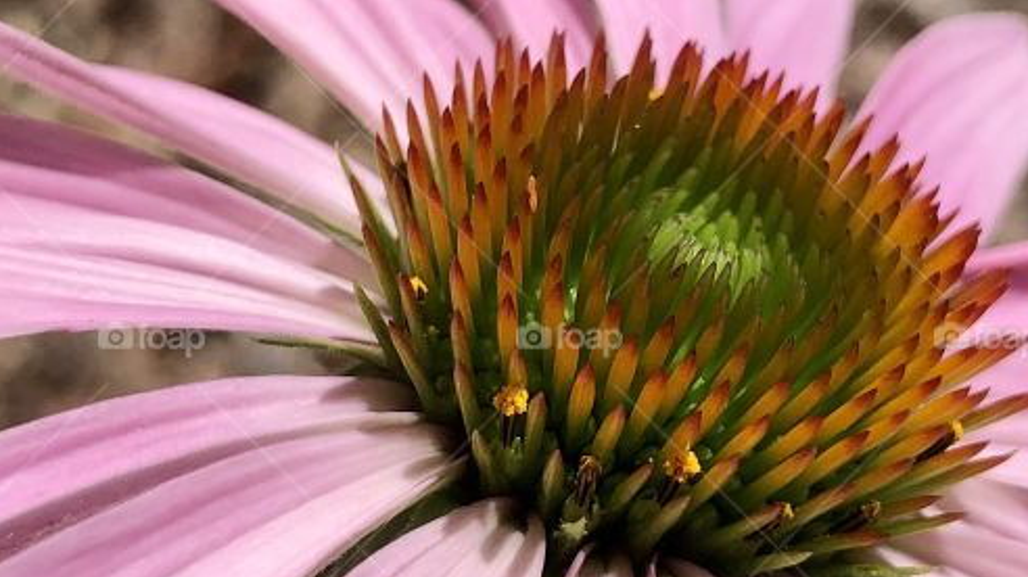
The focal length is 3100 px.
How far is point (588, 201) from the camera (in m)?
0.152
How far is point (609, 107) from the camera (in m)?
0.156
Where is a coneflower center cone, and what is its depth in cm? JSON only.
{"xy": [680, 312], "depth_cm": 14.7}
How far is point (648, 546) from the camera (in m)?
0.142
